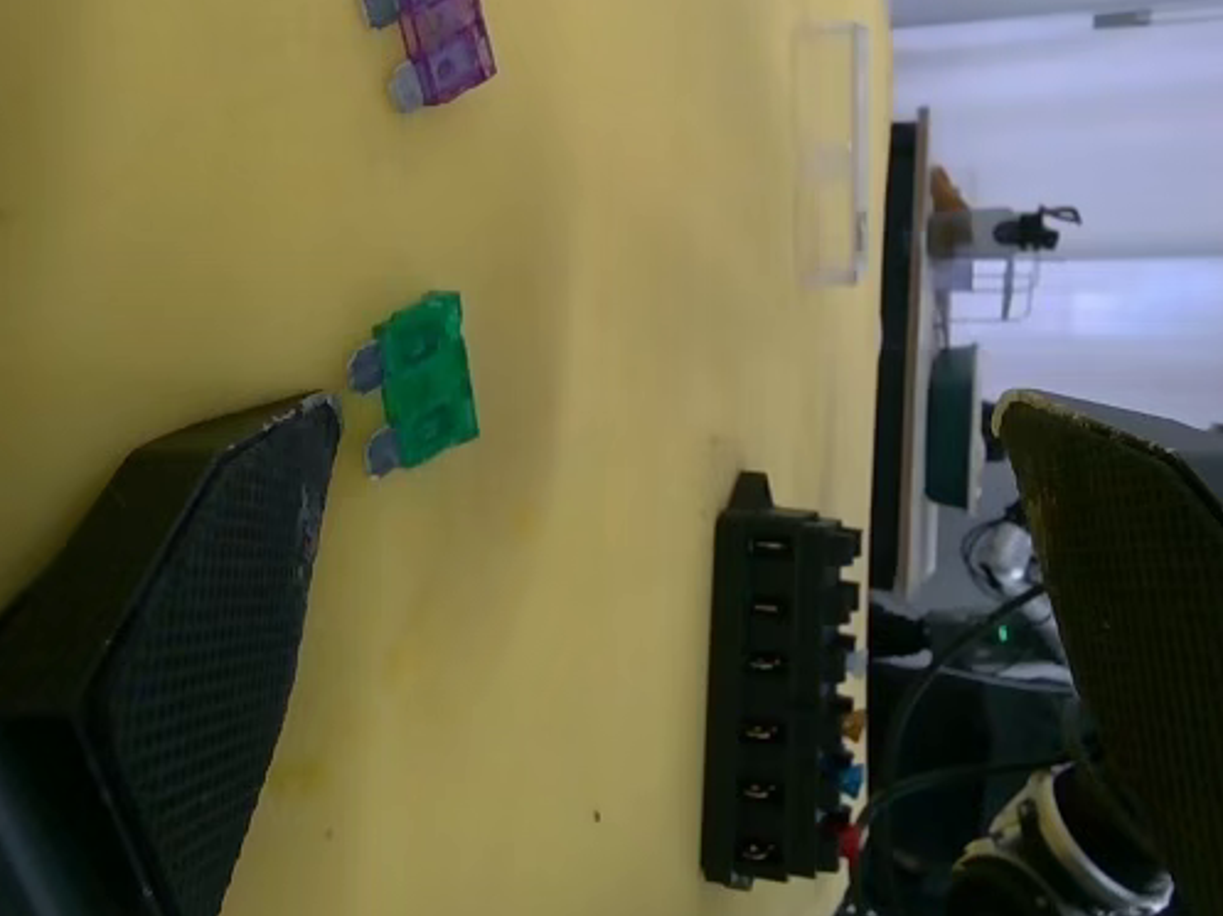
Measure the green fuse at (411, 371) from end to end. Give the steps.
Actual size ~ 1.8 cm
Opposite edges: (398, 312), (430, 458)
Apparent size = sqrt((430 - 398)**2 + (458 - 312)**2) = 149 px
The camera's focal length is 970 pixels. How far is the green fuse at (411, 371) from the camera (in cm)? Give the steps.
Depth = focal length * actual size / apparent size = 970 * 1.8 / 149 = 11.7 cm
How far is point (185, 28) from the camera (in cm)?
8.3
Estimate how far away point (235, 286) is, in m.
0.089
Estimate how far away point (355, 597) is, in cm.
10.5
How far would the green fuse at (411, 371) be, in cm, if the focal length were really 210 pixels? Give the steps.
Depth = focal length * actual size / apparent size = 210 * 1.8 / 149 = 2.5 cm
